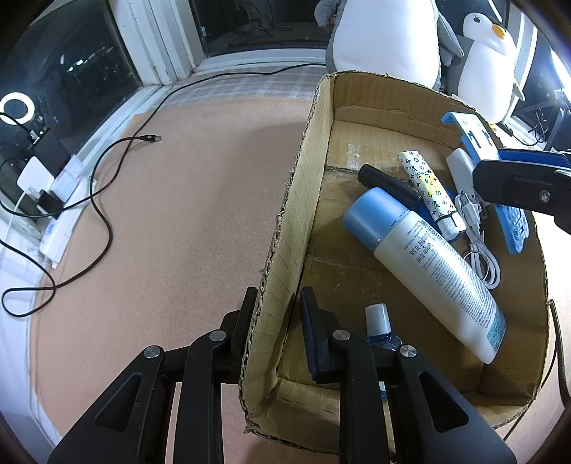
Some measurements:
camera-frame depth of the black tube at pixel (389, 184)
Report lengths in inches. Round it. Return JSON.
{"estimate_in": 6}

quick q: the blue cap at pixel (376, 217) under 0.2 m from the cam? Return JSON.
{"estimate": true}

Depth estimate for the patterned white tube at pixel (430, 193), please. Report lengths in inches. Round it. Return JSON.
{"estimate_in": 5}

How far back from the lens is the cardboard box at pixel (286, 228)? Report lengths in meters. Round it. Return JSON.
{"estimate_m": 0.09}

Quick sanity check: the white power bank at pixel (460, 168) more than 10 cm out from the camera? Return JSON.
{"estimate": true}

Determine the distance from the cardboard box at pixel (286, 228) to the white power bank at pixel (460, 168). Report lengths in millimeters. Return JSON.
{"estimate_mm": 165}

